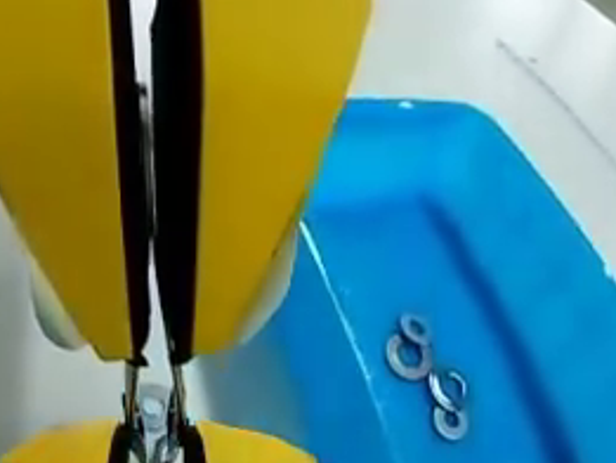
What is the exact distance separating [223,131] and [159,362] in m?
0.123

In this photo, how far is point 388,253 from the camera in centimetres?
21.2

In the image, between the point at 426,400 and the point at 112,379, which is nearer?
the point at 112,379

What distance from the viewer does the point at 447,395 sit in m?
0.171

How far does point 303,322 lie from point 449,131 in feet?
0.397

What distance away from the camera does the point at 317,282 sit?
0.136m

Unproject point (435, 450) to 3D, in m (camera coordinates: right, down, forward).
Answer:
(0.048, 0.073, 0.157)

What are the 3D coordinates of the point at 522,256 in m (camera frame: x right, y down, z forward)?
(0.093, 0.011, 0.200)

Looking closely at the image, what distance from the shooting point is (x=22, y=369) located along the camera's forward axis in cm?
13.5

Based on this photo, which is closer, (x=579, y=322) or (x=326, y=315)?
(x=326, y=315)

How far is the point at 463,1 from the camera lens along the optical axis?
1.747 feet

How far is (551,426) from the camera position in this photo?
174 millimetres

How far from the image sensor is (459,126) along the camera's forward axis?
0.717ft

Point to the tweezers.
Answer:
[152,414]

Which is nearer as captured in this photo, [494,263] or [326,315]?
[326,315]

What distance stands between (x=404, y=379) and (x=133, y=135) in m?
0.147

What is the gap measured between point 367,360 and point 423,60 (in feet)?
0.895

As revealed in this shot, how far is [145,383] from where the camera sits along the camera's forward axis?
145 mm
